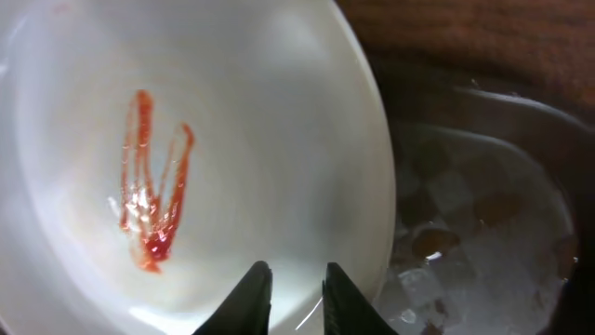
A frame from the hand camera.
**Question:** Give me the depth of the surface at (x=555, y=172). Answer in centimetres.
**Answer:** 10

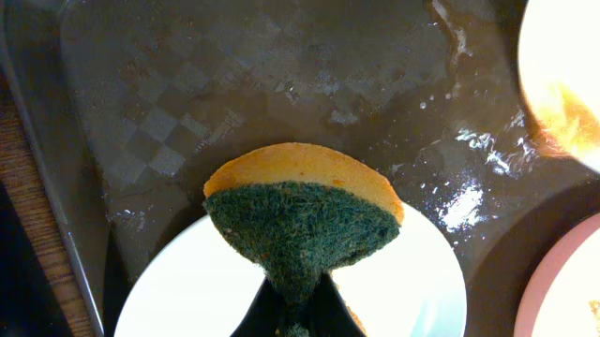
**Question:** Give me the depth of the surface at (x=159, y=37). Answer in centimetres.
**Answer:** 13

